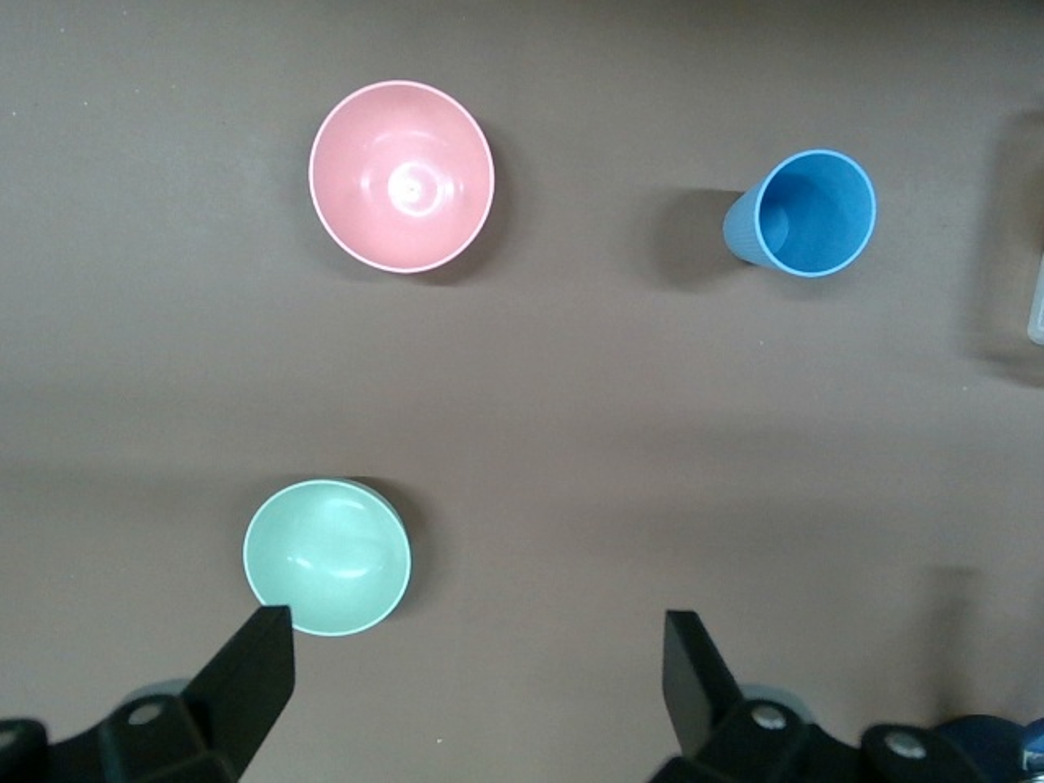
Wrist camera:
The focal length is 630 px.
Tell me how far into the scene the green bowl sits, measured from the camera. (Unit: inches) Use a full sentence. In this image, the depth of the green bowl is roughly 21.9 inches.
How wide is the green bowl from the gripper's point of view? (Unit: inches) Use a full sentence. The span of the green bowl from edge to edge is 5.3 inches.
